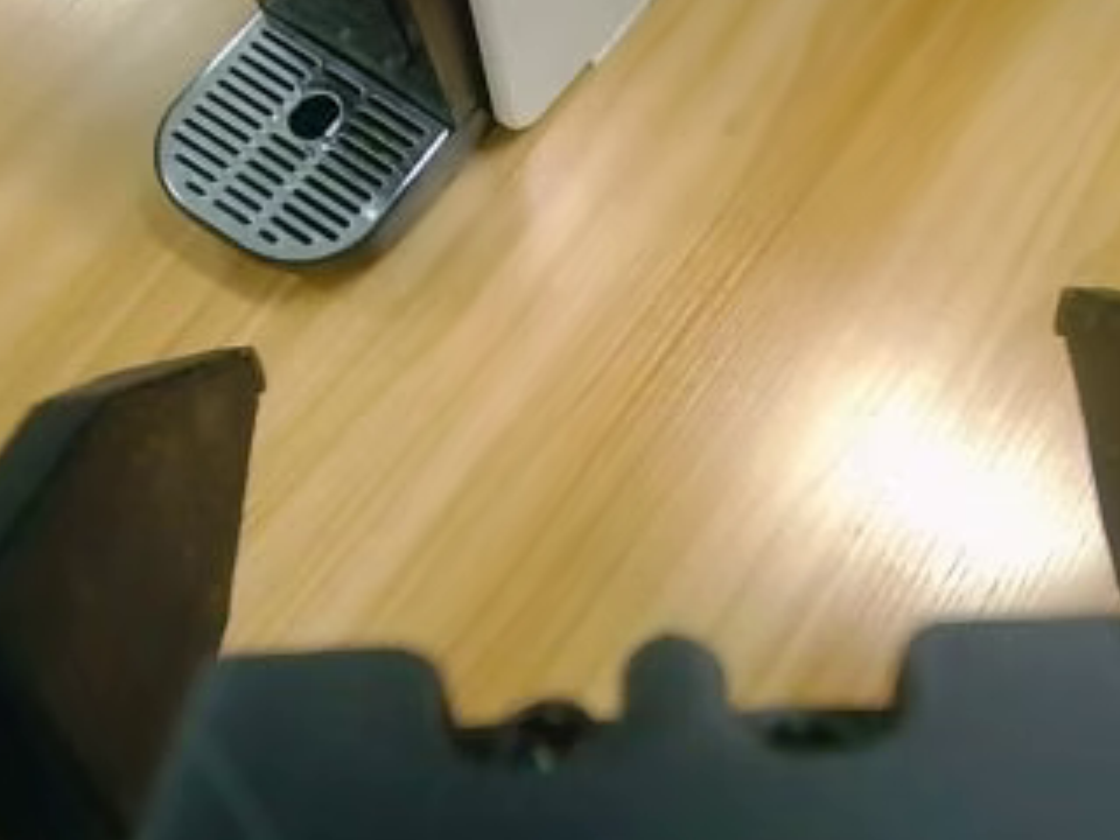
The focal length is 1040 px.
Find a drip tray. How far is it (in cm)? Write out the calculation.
Location: (292, 148)
Opposite edges: (182, 95), (411, 209)
Size in pixels = sqrt((411 - 182)^2 + (209 - 95)^2) = 256 px
True size: about 8.8 cm
Depth = focal length * true size / size in pixels = 1040 * 8.8 / 256 = 35.8 cm
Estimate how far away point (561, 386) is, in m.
0.361
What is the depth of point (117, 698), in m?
0.089
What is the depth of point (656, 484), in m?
0.354
